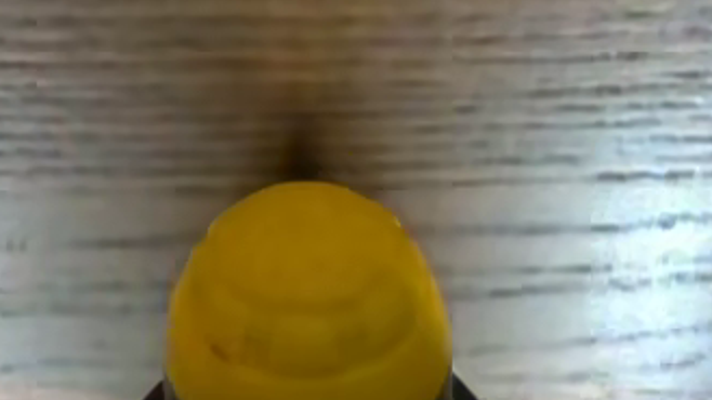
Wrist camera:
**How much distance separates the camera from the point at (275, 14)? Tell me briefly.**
Estimated at 6.9 centimetres.

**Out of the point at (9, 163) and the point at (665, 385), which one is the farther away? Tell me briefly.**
My answer is the point at (665, 385).

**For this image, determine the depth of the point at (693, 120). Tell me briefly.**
That's 7.9 centimetres.

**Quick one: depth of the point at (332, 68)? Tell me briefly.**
Approximately 7.3 centimetres.

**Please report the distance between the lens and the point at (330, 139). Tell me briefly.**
It's 7.7 centimetres away.

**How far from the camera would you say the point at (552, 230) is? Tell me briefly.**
The point at (552, 230) sits about 8.6 centimetres away.

